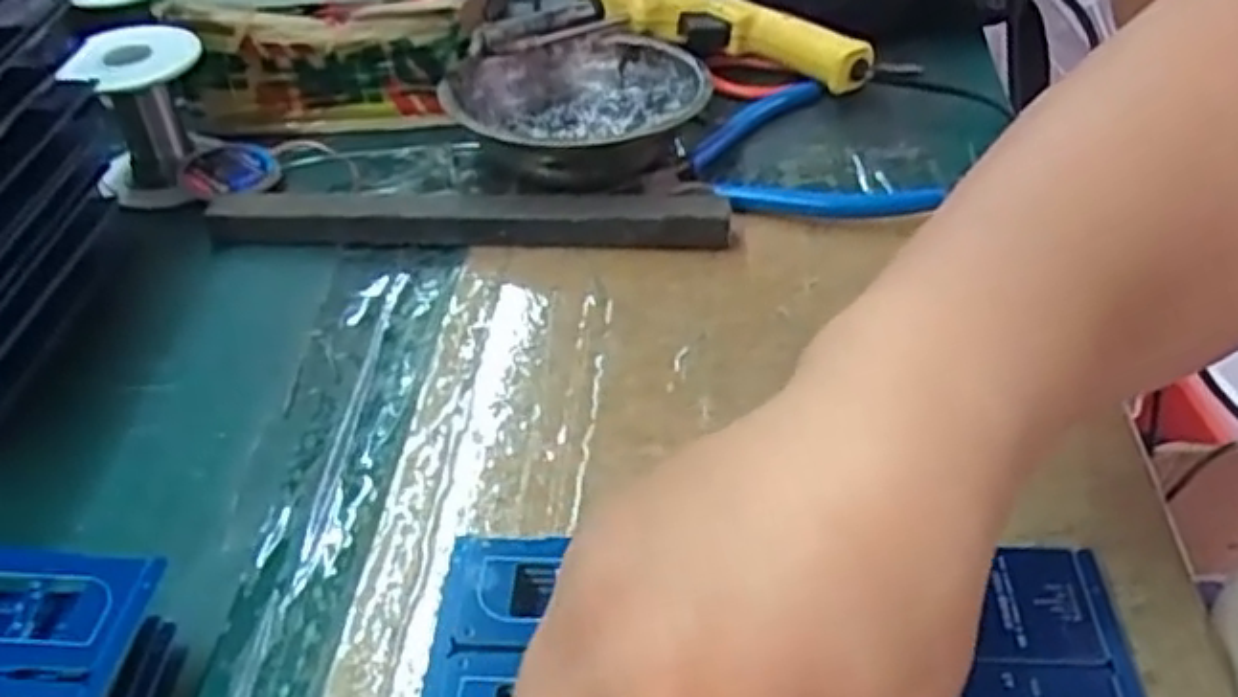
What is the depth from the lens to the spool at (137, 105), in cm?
52.2
